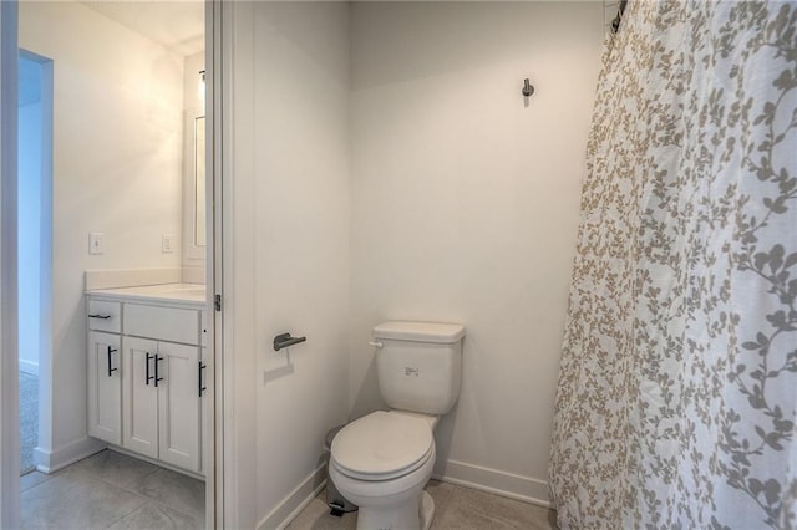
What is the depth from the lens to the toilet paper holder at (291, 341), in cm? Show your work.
Edges: (272, 348), (306, 337)
Real span across the line of sight ≈ 14.6 cm
Span in the image = √((306 - 272)² + (348 - 337)²) = 36 px
Focal length ≈ 340 px
Depth = focal length × real span / span in the image = 340 × 14.6 / 36 = 137.9 cm
